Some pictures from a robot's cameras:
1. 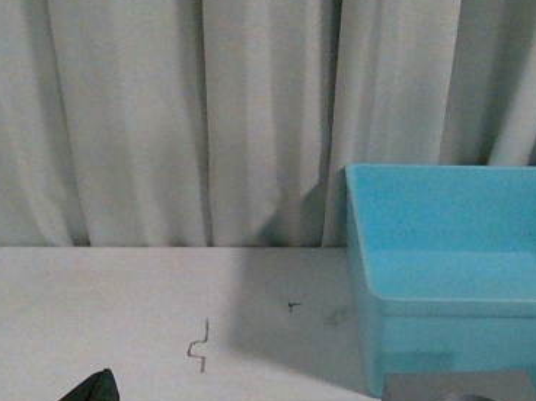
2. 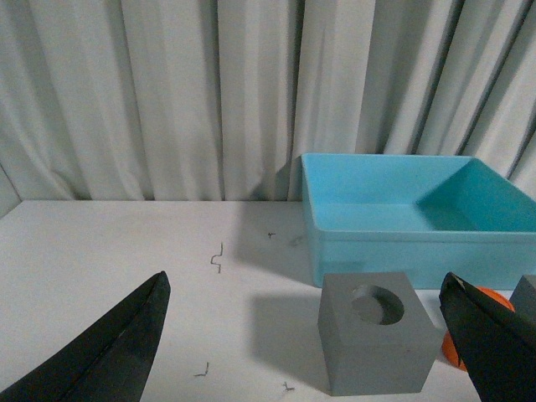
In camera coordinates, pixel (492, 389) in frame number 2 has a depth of 3 inches.
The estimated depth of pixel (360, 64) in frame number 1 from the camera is 21 inches.
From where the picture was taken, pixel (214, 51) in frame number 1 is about 21 inches away.
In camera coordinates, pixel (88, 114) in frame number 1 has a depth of 22 inches.
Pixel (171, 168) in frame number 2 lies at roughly 24 inches from the camera.
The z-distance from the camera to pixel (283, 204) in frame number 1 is 24 inches.
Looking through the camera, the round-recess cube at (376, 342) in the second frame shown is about 11 inches away.
